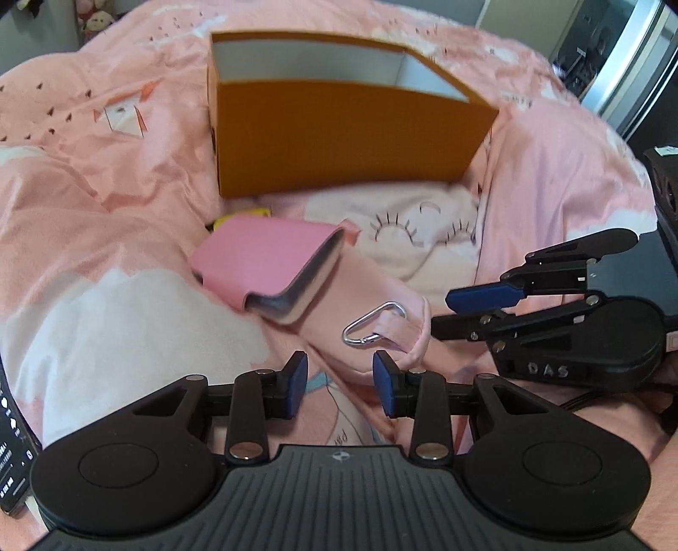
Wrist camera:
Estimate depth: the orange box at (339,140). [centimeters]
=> 26.8
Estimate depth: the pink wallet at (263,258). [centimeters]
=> 19.9
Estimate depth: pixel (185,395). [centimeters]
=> 8.0
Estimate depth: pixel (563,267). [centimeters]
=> 16.3
